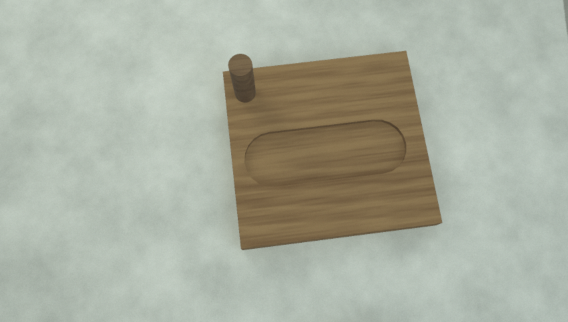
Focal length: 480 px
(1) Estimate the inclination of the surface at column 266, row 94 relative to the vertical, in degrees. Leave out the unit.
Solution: 90
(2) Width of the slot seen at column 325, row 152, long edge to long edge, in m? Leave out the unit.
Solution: 0.052
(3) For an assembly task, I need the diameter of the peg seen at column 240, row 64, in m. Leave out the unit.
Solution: 0.020
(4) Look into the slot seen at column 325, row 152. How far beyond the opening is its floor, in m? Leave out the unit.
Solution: 0.005
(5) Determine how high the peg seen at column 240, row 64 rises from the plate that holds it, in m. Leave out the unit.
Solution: 0.060
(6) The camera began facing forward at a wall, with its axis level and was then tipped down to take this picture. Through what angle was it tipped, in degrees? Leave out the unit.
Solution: 75
